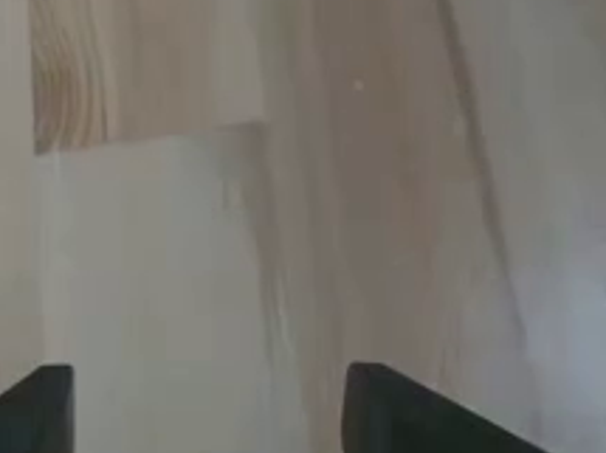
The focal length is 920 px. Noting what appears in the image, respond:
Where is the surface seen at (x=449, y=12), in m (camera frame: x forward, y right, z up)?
(0.172, 0.025, 0.038)

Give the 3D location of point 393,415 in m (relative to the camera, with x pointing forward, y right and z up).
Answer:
(0.094, 0.008, -0.019)

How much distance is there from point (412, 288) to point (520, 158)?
0.028m

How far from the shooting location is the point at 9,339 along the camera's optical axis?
0.158m

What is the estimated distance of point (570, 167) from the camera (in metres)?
0.162

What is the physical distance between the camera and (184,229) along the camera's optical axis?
16.2 centimetres

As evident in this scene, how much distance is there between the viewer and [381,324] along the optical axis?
15.6cm

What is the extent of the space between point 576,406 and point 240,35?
0.281 feet

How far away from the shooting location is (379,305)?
0.514ft

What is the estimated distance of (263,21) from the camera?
174mm

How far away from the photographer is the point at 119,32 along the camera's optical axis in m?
0.175

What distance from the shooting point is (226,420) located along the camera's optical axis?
0.152m

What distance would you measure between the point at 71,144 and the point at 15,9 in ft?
0.108

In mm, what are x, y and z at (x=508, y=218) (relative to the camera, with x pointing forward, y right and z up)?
(160, 32, 1)

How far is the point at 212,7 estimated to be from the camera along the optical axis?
17.5 centimetres

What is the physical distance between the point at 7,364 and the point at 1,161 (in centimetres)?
3.9

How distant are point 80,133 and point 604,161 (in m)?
0.090
